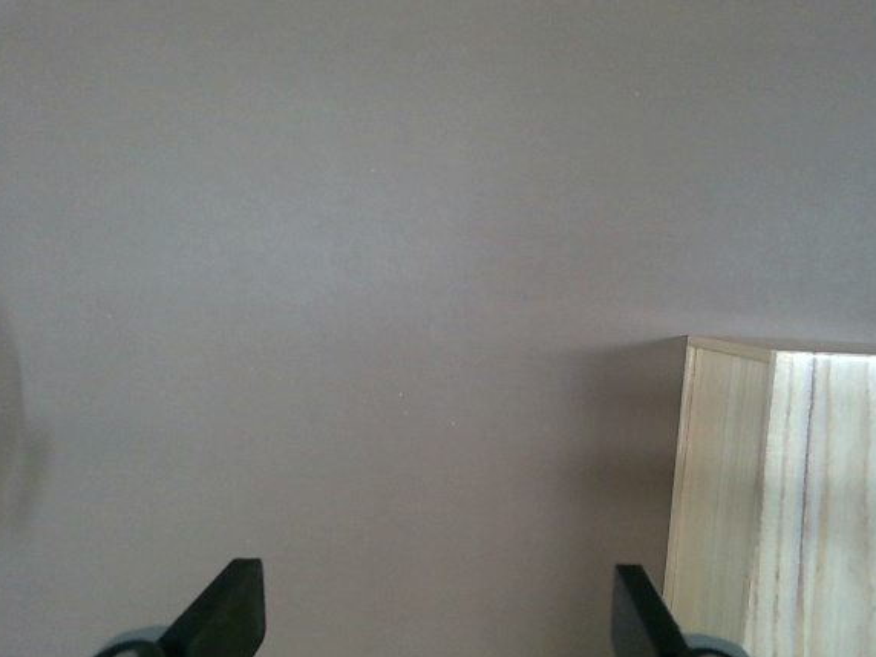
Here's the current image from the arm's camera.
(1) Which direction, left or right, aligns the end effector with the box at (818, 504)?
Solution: To line up with the box at (818, 504), the gripper must shift right.
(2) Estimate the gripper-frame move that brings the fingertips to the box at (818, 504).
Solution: The TCP reaches the box at (818, 504) after a tool-frame translation of 26.6 centimeters right, 5.9 centimeters down and 27.3 centimeters forward.
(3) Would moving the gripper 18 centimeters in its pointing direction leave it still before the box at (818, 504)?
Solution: yes
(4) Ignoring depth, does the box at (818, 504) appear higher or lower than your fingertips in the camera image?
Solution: In the camera image, the box at (818, 504) appears higher than the fingertips.
